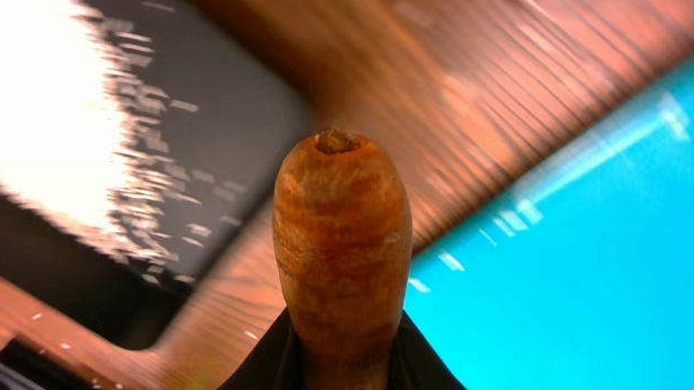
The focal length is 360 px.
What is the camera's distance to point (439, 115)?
6.54 inches

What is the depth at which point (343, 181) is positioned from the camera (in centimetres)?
6.5

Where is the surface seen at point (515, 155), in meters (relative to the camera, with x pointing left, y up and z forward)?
(-0.079, 0.019, 0.169)

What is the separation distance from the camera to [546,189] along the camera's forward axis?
0.567 ft

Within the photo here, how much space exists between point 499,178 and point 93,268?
0.247 meters

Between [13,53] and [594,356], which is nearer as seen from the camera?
[13,53]

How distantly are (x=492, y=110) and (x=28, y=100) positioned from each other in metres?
0.233

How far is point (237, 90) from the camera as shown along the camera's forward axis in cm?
17.3

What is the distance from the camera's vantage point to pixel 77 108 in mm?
185

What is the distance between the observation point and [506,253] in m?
0.190

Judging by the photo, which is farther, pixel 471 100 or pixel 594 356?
pixel 594 356

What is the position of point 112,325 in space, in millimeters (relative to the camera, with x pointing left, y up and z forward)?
(140, -78, 212)

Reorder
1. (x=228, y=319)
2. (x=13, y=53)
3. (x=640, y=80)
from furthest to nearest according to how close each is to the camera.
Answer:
(x=228, y=319) > (x=13, y=53) > (x=640, y=80)

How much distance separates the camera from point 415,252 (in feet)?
0.659

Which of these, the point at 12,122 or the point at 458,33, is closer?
the point at 458,33

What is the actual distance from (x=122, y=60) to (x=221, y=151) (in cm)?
6.2

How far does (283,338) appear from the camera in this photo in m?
0.074

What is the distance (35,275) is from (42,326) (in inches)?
3.98

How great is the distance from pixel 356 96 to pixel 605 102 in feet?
0.353

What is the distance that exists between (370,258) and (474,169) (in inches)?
4.89

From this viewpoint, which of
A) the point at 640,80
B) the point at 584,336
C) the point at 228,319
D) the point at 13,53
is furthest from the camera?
the point at 228,319

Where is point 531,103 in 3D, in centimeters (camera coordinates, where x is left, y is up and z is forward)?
(-8.1, 4.0, 15.9)

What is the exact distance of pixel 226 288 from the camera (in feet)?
0.759
